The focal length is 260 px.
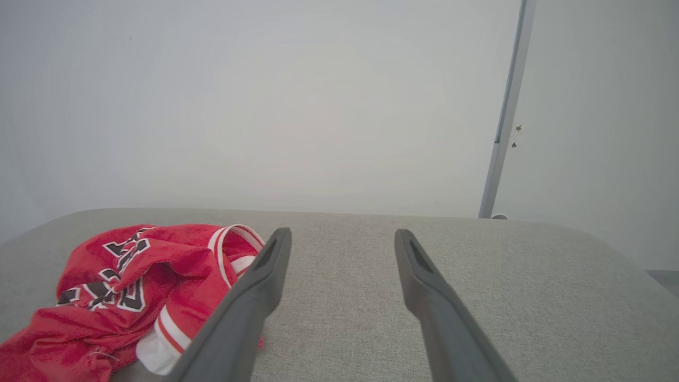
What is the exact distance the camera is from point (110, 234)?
0.286 metres

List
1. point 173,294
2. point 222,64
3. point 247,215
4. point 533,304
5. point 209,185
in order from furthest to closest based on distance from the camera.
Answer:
point 209,185 → point 222,64 → point 247,215 → point 533,304 → point 173,294

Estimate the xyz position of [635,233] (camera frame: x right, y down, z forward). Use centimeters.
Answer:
(76.8, 11.3, 65.1)

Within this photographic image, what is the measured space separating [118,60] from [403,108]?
2.099ft

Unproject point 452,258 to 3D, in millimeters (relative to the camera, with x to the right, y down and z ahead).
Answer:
(146, 89, 341)

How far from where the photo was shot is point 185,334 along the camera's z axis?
0.679ft

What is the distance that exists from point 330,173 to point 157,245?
1.402 ft

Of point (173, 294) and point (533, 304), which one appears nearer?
point (173, 294)

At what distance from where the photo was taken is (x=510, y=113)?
56.0 centimetres

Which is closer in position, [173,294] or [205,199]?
[173,294]

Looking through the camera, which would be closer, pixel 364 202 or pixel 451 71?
pixel 451 71

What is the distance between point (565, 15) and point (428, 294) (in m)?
0.690

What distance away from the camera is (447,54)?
20.00 inches

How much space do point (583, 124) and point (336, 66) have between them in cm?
55.9

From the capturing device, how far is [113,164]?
2.211ft

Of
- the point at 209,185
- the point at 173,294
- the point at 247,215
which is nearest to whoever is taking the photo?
the point at 173,294

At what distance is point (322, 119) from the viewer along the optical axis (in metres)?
0.576

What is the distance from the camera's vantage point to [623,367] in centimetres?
20.7

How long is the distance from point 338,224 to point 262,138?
30.1cm

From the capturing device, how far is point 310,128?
586 millimetres

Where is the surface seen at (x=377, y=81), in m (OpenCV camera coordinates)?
(0.078, -0.222, 0.538)

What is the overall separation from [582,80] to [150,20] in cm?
91.1

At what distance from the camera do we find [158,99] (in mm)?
593
